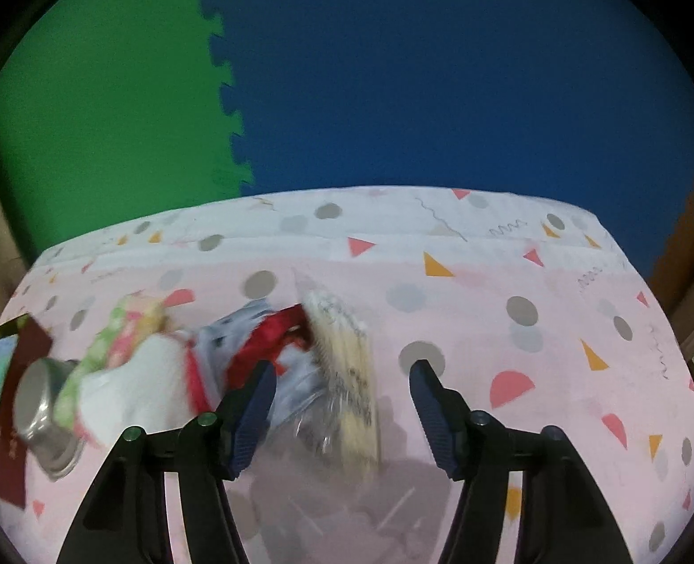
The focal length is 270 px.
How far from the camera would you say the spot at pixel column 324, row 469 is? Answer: 0.125 metres.
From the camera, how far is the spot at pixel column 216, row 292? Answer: 0.226 metres.
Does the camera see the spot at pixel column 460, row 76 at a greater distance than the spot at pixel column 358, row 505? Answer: Yes.
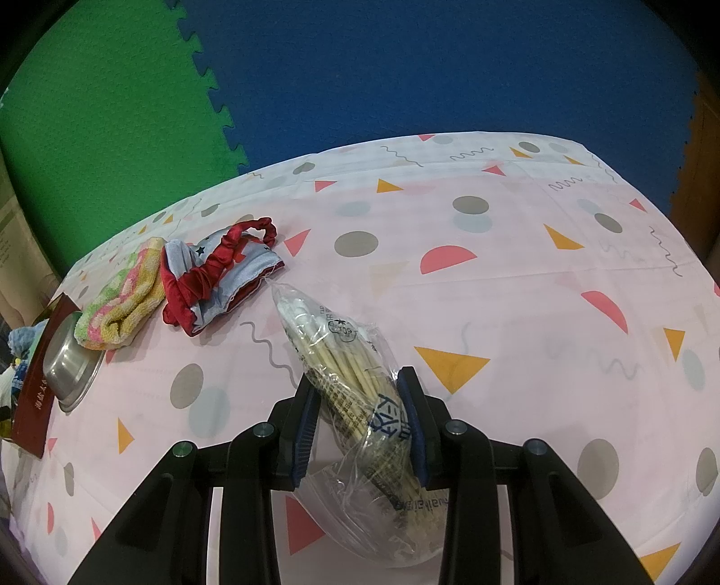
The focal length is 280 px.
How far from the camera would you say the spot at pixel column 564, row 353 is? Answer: 0.114 metres.
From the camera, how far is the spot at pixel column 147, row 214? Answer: 0.427 metres.
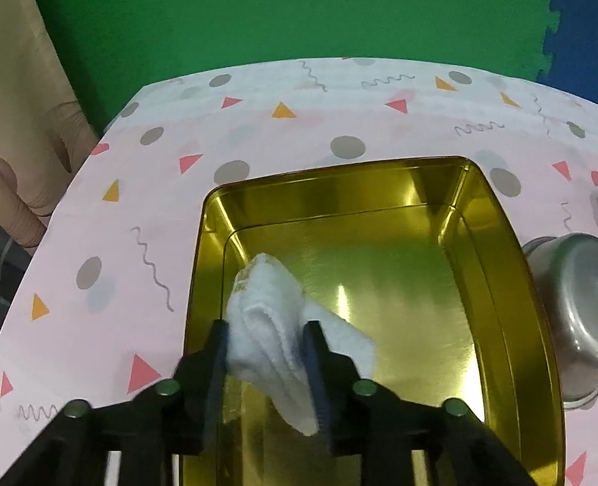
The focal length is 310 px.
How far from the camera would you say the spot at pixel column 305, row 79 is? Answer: 0.333 metres.
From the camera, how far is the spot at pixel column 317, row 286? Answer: 0.194 metres.
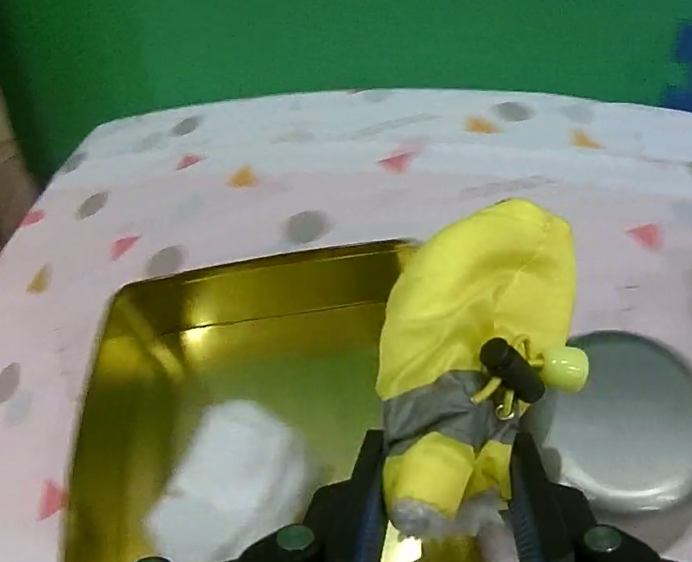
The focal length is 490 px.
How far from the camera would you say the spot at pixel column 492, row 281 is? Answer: 0.119 metres.
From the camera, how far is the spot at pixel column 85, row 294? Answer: 0.334 metres.
